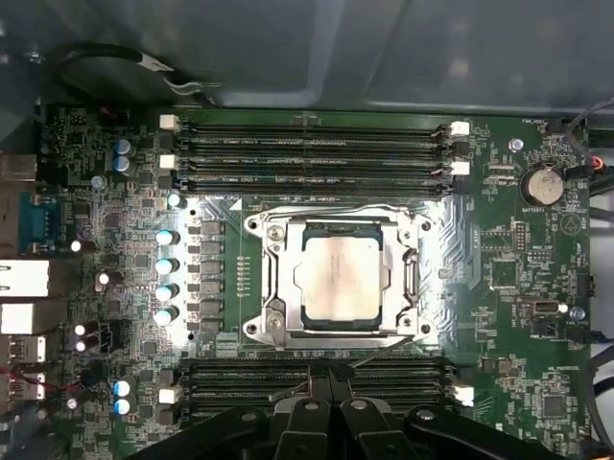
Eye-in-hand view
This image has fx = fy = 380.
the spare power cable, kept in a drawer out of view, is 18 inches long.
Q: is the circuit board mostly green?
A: yes, it's green
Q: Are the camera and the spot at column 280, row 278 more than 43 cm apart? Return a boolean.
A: False
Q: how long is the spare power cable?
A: 18 inches
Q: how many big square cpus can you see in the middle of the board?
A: just one
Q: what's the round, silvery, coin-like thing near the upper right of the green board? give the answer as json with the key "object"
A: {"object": "coin cell battery"}
